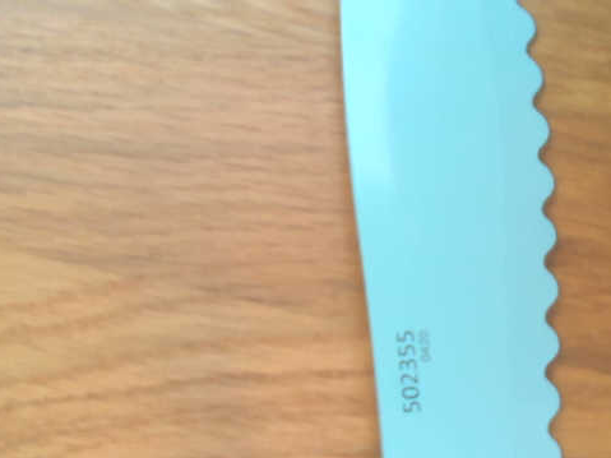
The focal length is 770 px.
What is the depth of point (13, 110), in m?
0.150
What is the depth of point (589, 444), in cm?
15.2
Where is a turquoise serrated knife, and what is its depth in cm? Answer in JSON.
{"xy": [448, 133], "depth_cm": 14.9}
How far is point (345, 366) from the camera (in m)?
0.151
